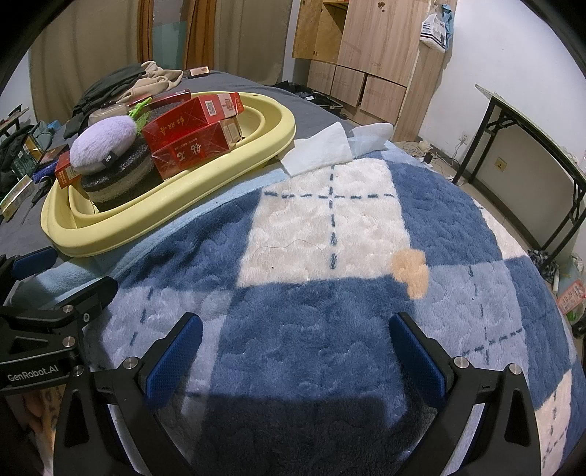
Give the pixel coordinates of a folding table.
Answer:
(535, 131)

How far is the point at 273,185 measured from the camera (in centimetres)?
15.7

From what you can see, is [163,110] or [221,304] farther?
[163,110]

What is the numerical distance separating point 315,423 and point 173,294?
0.322 feet

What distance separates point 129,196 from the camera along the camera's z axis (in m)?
0.129

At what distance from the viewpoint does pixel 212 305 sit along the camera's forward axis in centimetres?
10.9

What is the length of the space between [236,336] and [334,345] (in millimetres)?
46

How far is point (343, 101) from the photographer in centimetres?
153.6

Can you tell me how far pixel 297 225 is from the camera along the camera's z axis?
0.142 m

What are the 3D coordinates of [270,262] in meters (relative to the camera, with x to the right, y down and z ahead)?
(-0.014, 0.007, 0.125)

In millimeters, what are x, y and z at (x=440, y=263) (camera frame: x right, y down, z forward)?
(94, 8, 126)

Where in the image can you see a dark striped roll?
(124,180)

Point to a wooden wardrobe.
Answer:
(366, 54)

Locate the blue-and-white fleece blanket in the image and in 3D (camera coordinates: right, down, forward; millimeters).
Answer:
(330, 237), at (21, -8, 137)

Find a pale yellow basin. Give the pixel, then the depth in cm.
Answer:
[109, 237], 10.3 cm

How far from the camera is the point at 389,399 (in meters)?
0.079

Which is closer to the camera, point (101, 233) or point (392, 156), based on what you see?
point (101, 233)

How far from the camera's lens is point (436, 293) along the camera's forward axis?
0.370ft

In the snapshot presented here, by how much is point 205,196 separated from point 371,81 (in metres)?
1.739

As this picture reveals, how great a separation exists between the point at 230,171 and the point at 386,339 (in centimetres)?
13.5

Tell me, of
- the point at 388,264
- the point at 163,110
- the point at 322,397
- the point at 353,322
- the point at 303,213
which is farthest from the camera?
the point at 163,110

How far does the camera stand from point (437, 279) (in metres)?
0.118
